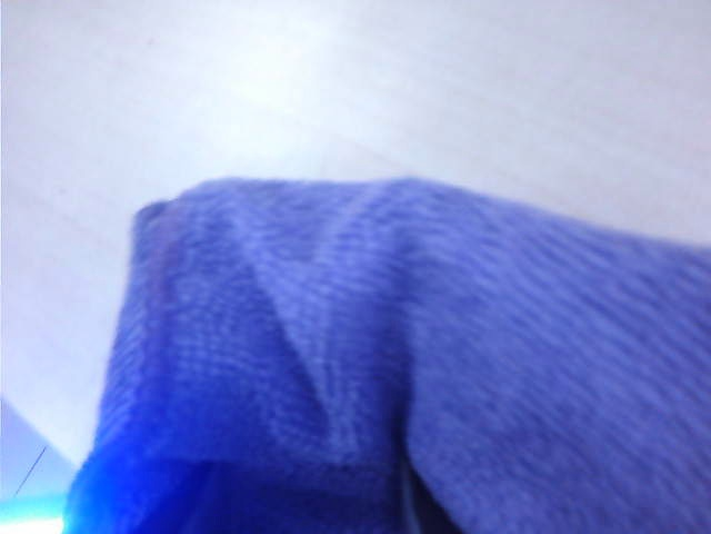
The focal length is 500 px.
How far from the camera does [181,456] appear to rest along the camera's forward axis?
0.096 metres

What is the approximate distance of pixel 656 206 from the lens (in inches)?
4.21

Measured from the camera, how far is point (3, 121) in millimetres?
153

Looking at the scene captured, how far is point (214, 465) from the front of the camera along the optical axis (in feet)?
0.309
